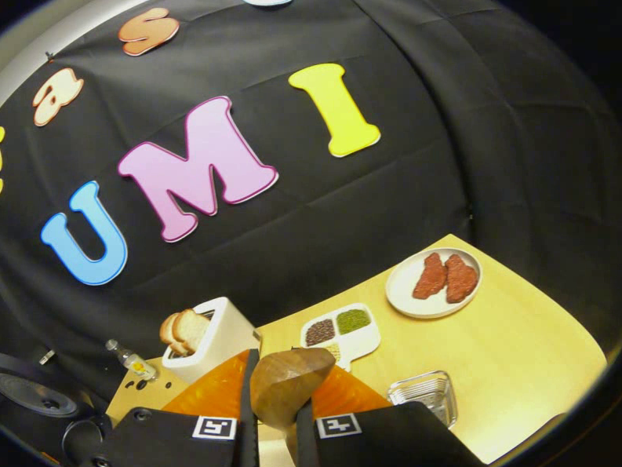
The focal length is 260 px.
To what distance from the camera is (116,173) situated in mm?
501

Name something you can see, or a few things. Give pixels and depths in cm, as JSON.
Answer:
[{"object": "spoon", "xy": [287, 389], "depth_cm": 7.4}, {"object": "small bottle", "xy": [130, 359], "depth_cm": 48.1}, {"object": "holder", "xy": [424, 395], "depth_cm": 21.7}]

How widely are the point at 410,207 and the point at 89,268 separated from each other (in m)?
1.01

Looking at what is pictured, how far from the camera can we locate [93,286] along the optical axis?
54.7cm

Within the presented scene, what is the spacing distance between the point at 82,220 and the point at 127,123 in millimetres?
338

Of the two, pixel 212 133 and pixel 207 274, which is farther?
pixel 207 274

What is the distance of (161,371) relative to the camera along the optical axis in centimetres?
55.4

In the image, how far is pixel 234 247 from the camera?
63.7 centimetres

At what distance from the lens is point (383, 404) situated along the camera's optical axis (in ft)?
0.24

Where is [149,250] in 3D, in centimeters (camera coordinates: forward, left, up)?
(57.8, 43.3, -5.2)

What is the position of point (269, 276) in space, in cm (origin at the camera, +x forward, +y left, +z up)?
(67.9, 11.3, -13.5)

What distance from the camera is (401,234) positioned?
75.5 cm

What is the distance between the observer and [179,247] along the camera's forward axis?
599 mm

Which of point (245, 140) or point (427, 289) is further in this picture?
point (245, 140)

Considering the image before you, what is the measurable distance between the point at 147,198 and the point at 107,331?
561mm

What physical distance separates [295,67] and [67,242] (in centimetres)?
90.0

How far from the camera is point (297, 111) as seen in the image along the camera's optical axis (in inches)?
23.49
